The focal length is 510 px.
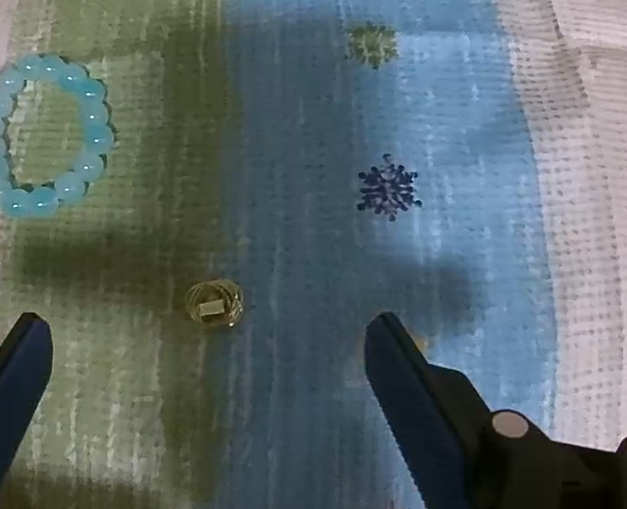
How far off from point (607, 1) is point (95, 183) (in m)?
0.247

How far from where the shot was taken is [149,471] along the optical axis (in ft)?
0.515

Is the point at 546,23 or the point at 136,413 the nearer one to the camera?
the point at 136,413

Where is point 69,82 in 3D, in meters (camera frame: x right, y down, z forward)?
(-0.100, -0.071, 0.186)

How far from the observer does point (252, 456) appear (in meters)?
0.159

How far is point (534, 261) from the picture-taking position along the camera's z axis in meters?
0.172

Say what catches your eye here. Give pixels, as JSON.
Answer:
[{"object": "small gold ring", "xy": [214, 304]}]

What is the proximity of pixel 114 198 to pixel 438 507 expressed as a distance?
0.149 meters

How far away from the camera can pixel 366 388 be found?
0.163 m

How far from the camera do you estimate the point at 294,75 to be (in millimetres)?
187

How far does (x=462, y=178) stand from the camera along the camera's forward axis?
0.585ft

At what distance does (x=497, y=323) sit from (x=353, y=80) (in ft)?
0.337

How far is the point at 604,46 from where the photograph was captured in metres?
0.190

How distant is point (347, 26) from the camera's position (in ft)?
0.626

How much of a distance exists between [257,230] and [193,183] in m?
0.029

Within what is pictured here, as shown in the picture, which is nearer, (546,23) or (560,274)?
(560,274)

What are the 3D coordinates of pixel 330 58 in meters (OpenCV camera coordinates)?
(0.008, -0.075, 0.188)

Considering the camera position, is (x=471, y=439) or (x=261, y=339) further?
(x=261, y=339)
